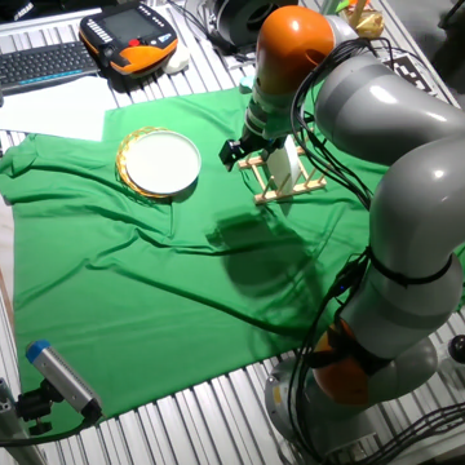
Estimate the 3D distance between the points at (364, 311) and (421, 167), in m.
0.276
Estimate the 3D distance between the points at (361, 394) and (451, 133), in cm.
43.2
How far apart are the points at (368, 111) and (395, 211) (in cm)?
17.6
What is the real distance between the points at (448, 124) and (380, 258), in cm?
19.9
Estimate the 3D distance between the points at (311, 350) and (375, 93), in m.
0.436
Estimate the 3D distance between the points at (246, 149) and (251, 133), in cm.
6.1
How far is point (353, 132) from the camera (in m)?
0.837
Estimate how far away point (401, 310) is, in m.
0.843
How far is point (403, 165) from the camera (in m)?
0.727
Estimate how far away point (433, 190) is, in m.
0.692
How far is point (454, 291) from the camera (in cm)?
81.1
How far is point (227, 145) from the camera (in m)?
1.238
